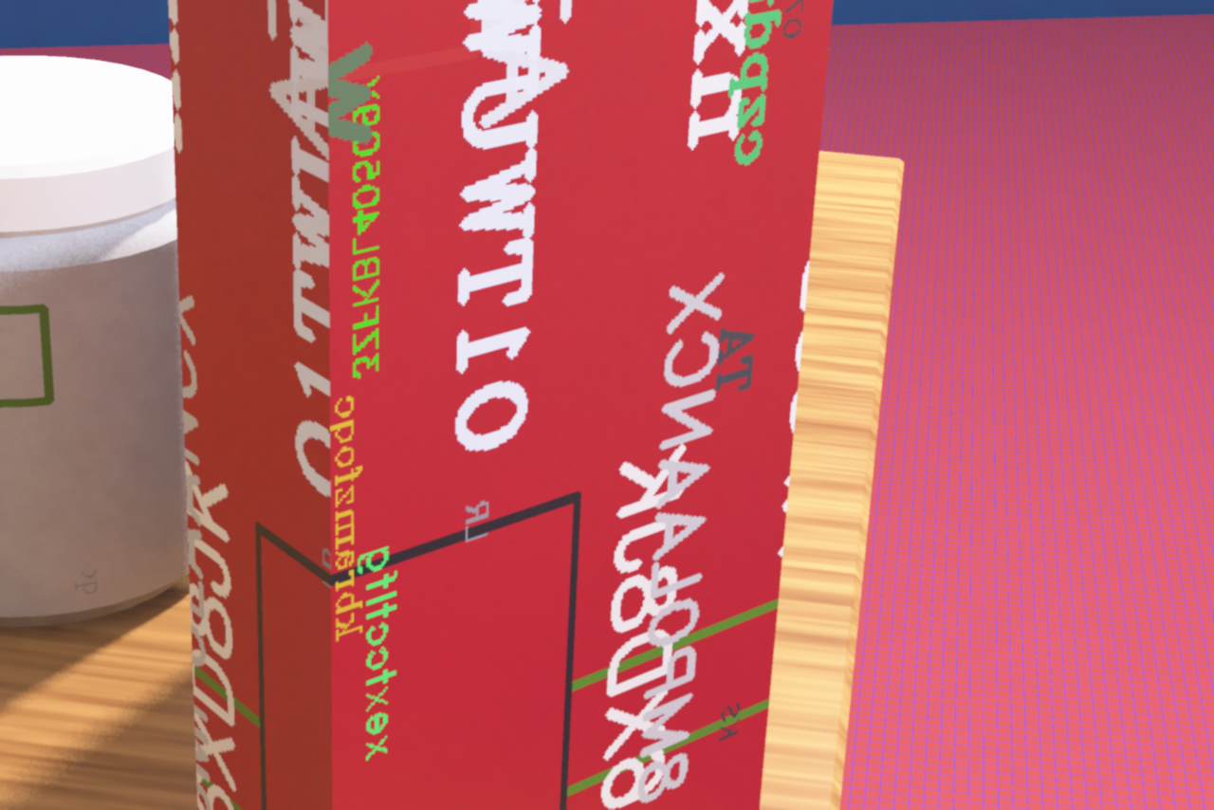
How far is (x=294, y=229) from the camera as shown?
30.1 centimetres

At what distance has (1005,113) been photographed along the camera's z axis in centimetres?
379.4

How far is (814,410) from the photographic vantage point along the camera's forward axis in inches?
23.65

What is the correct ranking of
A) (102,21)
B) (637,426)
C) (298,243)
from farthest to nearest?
(102,21) > (637,426) > (298,243)

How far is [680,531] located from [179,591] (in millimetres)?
175

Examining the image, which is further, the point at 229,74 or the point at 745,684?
the point at 745,684

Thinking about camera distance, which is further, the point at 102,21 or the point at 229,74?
the point at 102,21

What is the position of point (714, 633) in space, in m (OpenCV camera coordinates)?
(0.018, 0.038, 0.377)

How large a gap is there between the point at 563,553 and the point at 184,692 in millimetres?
145

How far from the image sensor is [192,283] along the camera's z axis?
0.327 m

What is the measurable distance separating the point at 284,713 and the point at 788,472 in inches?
3.69

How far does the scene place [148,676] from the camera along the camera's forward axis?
466 mm

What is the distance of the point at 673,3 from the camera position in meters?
0.320

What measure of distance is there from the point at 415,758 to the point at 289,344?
7.1cm

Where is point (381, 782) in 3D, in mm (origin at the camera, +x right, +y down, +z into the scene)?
(-34, 57, 338)

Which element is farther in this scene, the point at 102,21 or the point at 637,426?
the point at 102,21

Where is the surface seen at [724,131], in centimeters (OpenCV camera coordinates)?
(1.7, -4.1, 33.6)

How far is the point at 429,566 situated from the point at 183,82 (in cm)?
7.8

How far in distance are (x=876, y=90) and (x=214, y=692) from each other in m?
3.612

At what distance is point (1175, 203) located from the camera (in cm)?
341.7

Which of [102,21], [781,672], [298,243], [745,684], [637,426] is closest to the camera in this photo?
[298,243]

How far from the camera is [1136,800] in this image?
1974 millimetres

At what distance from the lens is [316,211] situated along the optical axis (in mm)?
295
